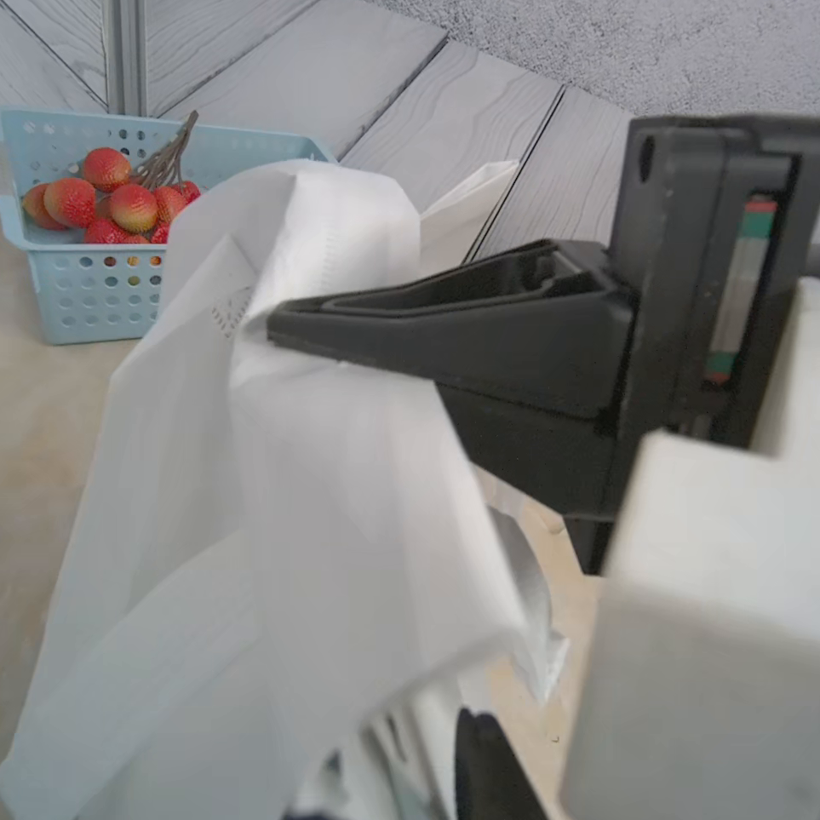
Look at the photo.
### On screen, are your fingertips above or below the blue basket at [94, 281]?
below

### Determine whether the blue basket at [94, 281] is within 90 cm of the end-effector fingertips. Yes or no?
yes

